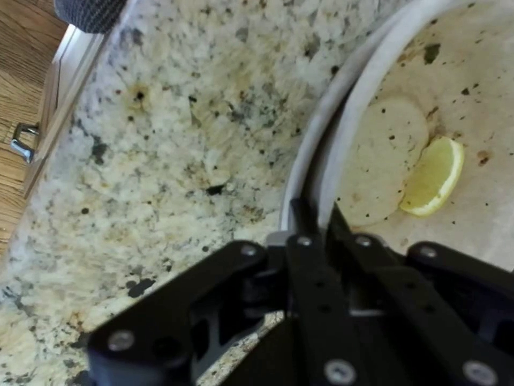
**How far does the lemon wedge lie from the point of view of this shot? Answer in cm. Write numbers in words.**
twenty-six centimetres

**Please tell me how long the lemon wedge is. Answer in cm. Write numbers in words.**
five centimetres

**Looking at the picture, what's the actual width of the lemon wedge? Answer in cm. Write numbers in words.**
three centimetres

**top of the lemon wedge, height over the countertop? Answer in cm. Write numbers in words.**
three centimetres

